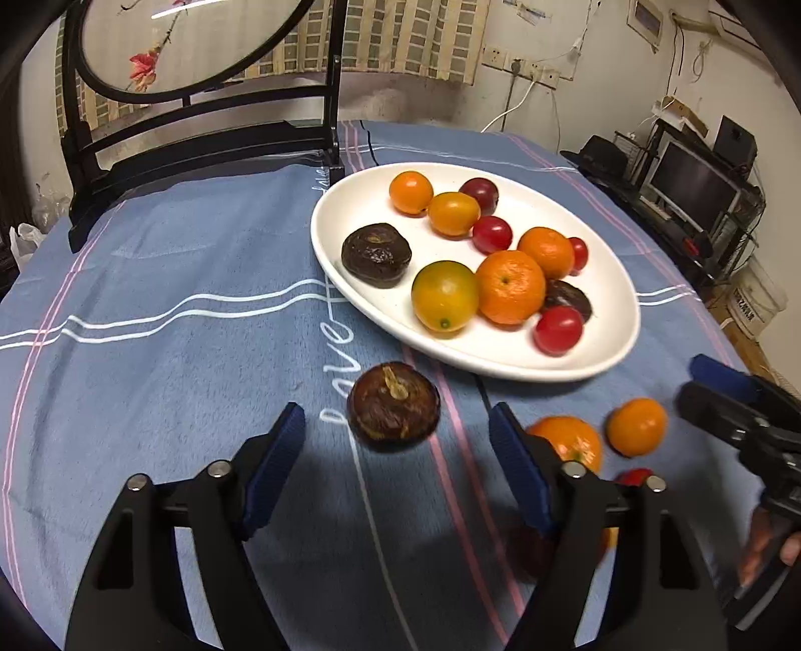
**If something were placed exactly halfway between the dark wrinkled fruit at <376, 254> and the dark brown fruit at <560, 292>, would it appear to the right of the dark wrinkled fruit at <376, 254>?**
yes

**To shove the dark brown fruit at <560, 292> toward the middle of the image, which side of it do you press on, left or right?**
right

